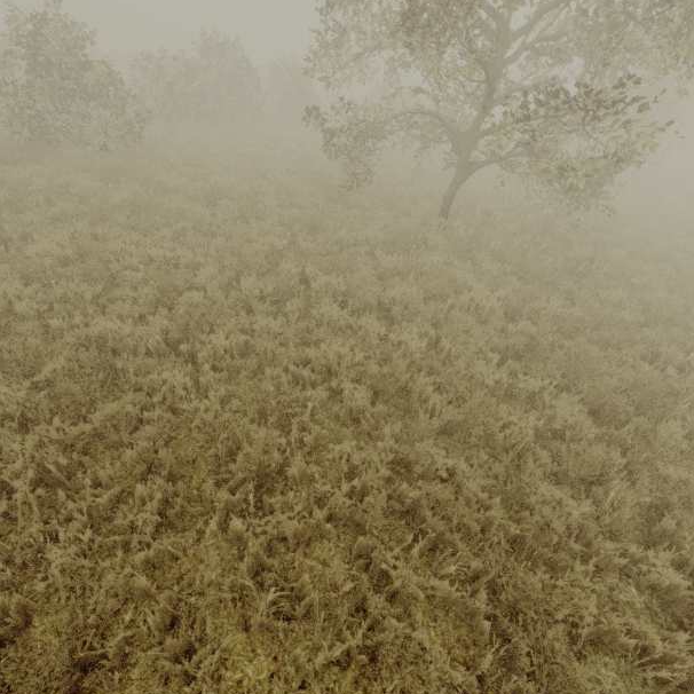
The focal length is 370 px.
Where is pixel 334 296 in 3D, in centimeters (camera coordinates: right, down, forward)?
(-24, -101, 727)

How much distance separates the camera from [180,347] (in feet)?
16.9

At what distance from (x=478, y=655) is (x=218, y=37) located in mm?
22763

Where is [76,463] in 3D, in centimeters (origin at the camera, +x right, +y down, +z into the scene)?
(-279, 120, 379)

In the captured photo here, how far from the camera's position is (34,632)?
2.88 metres

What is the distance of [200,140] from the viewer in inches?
531

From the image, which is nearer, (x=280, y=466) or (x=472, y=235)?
(x=280, y=466)

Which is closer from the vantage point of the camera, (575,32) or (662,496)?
(662,496)

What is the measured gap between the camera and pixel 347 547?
364 centimetres

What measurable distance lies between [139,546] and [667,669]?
461cm

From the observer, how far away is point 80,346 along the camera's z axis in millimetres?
5178

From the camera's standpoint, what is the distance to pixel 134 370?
4.63 meters

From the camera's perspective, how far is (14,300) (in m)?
5.30

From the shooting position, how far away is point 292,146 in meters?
15.6

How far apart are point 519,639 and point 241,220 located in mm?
9115

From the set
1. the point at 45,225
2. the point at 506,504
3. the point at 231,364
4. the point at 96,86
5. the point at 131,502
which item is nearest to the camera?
the point at 131,502

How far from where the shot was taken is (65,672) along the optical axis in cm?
250

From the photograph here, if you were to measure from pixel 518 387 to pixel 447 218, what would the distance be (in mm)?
6353

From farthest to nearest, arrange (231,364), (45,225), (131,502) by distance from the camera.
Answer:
(45,225) → (231,364) → (131,502)

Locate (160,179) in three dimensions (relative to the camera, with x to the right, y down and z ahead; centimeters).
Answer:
(-520, -469, 1019)

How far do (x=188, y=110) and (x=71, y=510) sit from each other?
2013 cm

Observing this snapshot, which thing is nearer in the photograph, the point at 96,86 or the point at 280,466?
the point at 280,466

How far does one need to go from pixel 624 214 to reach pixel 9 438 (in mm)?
17469
